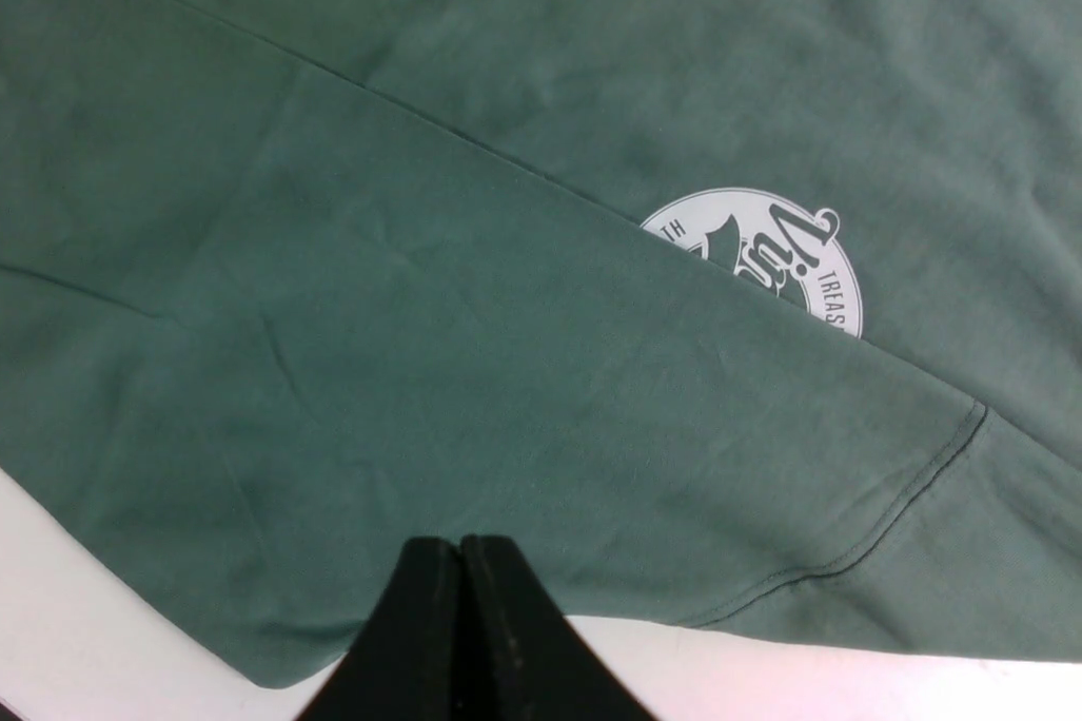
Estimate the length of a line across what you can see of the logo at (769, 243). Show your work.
Physical size ~ 3.1 cm
Endpoints: (750, 282), (791, 202)
Size in pixels = sqrt((791 - 750)**2 + (282 - 202)**2) = 90 px
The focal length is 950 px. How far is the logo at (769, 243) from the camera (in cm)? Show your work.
Depth = focal length * physical size / size in pixels = 950 * 3.1 / 90 = 32.7 cm
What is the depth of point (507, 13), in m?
0.34
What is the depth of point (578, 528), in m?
0.31
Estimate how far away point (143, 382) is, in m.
0.33
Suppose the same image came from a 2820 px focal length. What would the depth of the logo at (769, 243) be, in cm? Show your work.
Depth = focal length * physical size / size in pixels = 2820 * 3.1 / 90 = 97.1 cm
